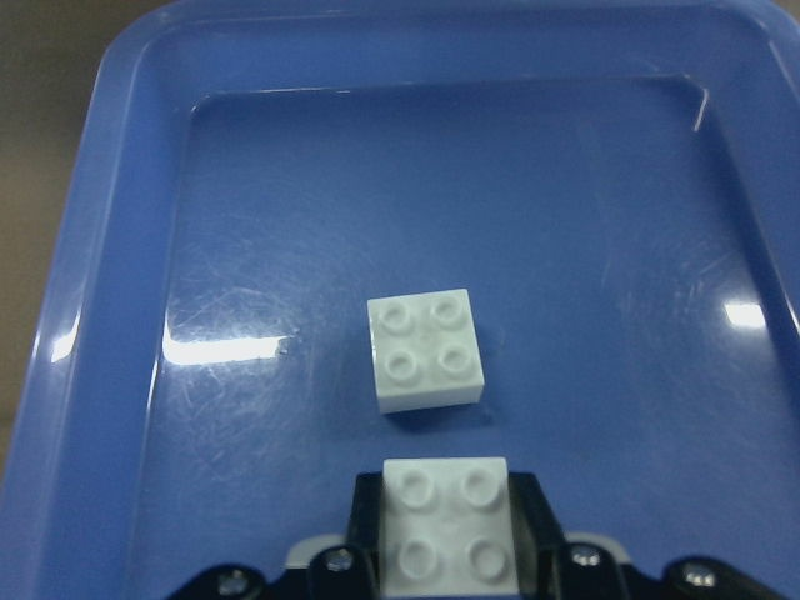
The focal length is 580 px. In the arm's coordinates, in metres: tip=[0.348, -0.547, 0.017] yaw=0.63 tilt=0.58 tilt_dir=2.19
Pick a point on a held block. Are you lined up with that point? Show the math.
Held block: pixel (449, 526)
Where the gripper would land: (446, 513)
Gap right in the image ≈ -0.001 m
Gap up in the image ≈ -0.005 m
Image right, in the arm's axes = (cos(yaw), sin(yaw)) = (cos(0.63), sin(0.63)) = (0.808, 0.589)
Image up, in the arm's axes = (-sin(yaw), cos(yaw)) = (-0.589, 0.808)
Move = gap right × image right + gap up × image up = -0.001 × (0.808, 0.589) + (-0.005) × (-0.589, 0.808) = (0.002, -0.005) m
New position = tip + move = (0.348, -0.547) + (0.002, -0.005) = (0.350, -0.552) m
Distance to move = √(0.002² + (-0.005)²) = 0.005 m
Lined up (within 0.02 m)? 0.005 < 0.02, so yes
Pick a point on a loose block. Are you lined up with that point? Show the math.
Loose block: pixel (425, 351)
Where the gripper would land: (446, 513)
Gap right in the image ≈ -0.005 m
Gap up in the image ≈ 0.044 m
Image right, in the arm's axes = (cos(yaw), sin(yaw)) = (cos(0.63), sin(0.63)) = (0.808, 0.589)
Image up, in the arm's axes = (-sin(yaw), cos(yaw)) = (-0.589, 0.808)
Move = gap right × image right + gap up × image up = -0.005 × (0.808, 0.589) + 0.044 × (-0.589, 0.808) = (-0.030, 0.033) m
New position = tip + move = (0.348, -0.547) + (-0.030, 0.033) = (0.318, -0.514) m
Distance to move = √((-0.030)² + 0.033²) = 0.045 m
Lined up (within 0.02 m)? 0.045 ≥ 0.02, so no
